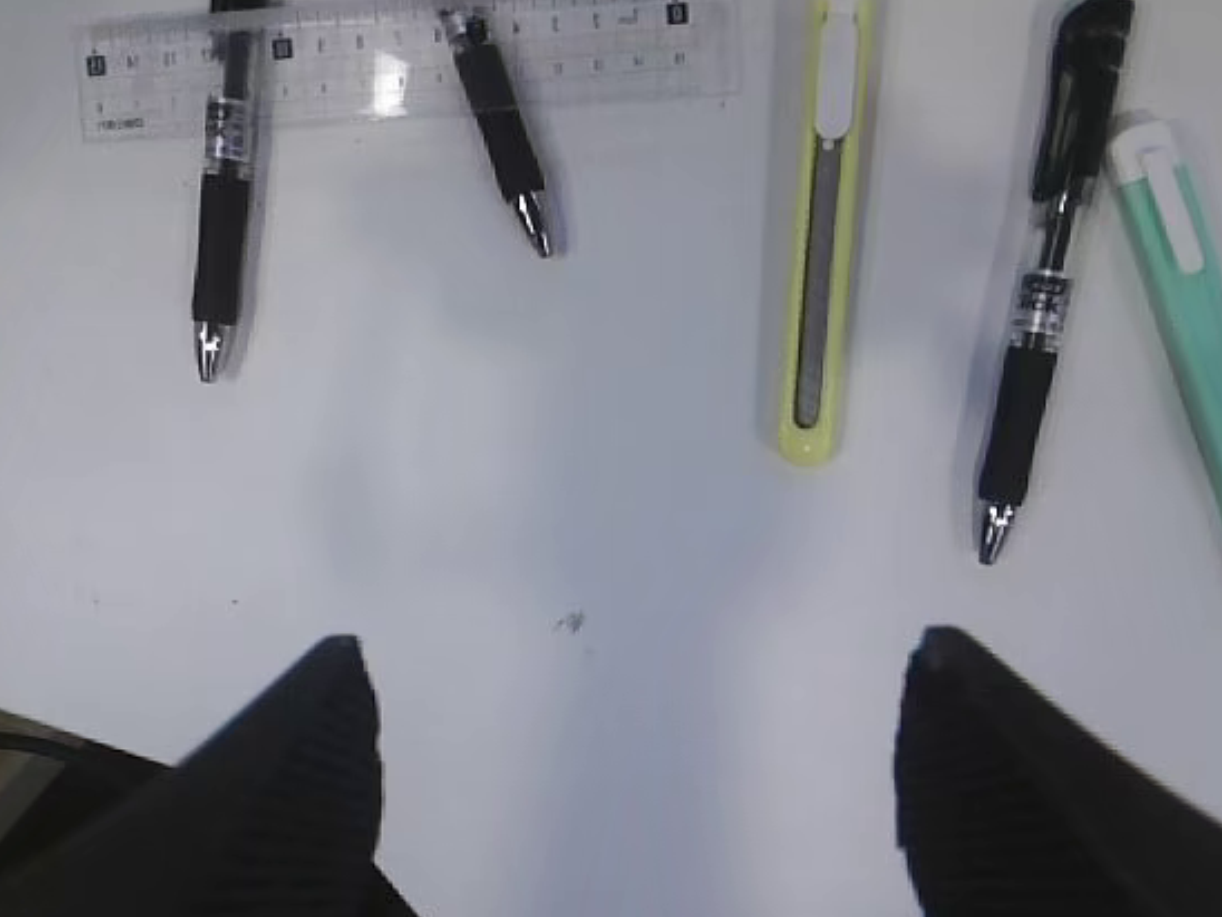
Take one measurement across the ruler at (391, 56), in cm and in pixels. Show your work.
Real span ≈ 17.0 cm
Endpoints: (79, 81), (737, 29)
Apparent span = √((737 − 79)² + (81 − 29)²) = 660 px
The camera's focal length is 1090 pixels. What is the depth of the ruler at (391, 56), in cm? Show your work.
Depth = focal length × real span ÷ apparent span = 1090 × 17.0 ÷ 660 = 28.1 cm
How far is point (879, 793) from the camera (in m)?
0.283
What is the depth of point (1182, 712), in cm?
27.3
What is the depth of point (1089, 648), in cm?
27.5
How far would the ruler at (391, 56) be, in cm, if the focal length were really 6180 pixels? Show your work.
Depth = focal length × real span ÷ apparent span = 6180 × 17.0 ÷ 660 = 159.2 cm
